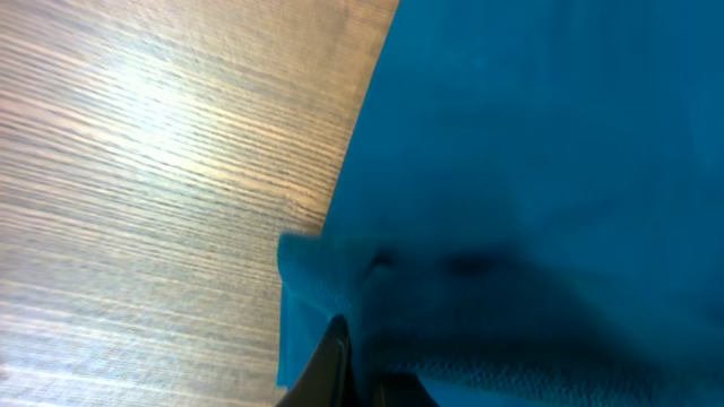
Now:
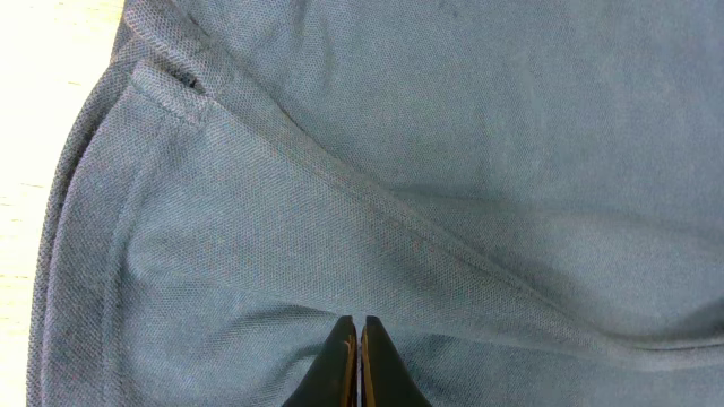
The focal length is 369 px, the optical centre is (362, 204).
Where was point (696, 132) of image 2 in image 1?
out of view
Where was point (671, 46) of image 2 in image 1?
out of view
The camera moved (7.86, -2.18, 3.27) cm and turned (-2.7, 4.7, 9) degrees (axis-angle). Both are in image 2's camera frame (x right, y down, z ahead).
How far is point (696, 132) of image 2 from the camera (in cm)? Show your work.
Same point in image 1: out of view, so can't triangulate
Depth by eye ≈ 21.4 cm
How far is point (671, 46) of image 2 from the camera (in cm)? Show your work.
Same point in image 1: out of view, so can't triangulate
Depth by eye ≈ 20.7 cm
